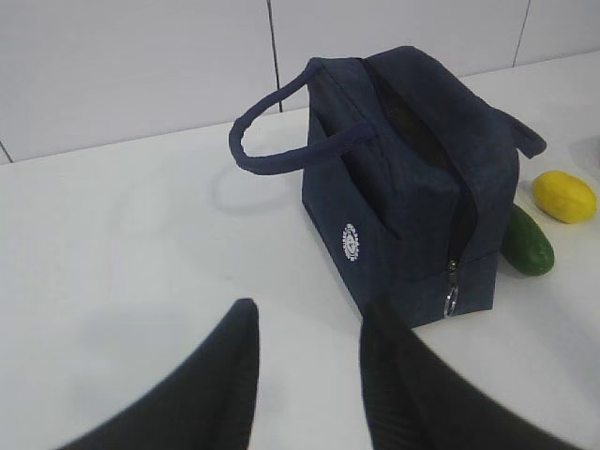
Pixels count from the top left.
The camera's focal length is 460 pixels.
Horizontally, the white emblem is offset from the gripper to the right.
Lining my fingers up with the cucumber takes a sideways move of 22.3 cm to the right.
The cucumber lies ahead of the gripper tips, along the gripper axis, by 32.2 cm.
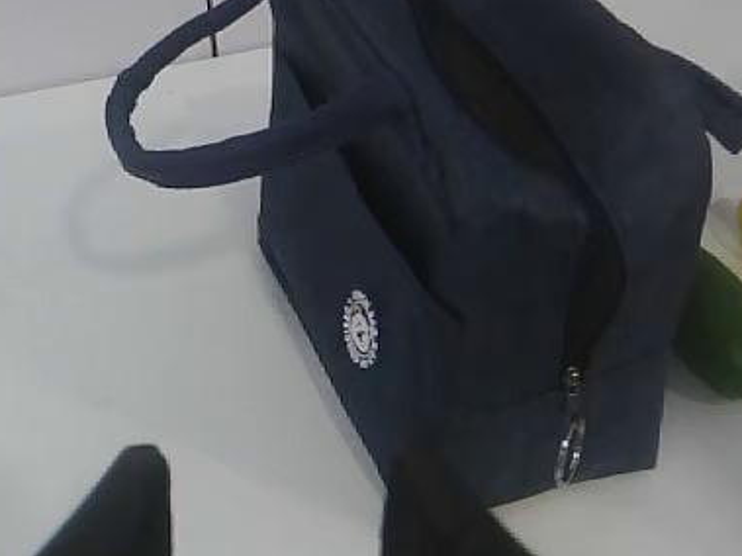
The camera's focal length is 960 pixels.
Horizontally, the cucumber is offset from the gripper to the right.
Lining my fingers up with the lunch bag at (480, 159) takes a sideways move of 7.5 cm to the right.
The lunch bag at (480, 159) lies ahead of the gripper tips, along the gripper axis, by 23.2 cm.
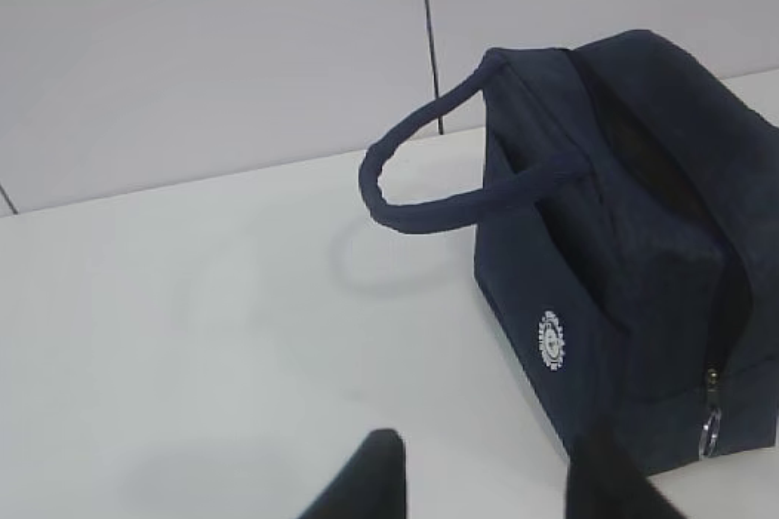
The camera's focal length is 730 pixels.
Horizontally, the lunch bag at (643, 209) is offset from the gripper to the right.
Lining my fingers up with the white emblem takes a sideways move of 4.2 cm to the right.
The white emblem lies ahead of the gripper tips, along the gripper axis, by 28.8 cm.
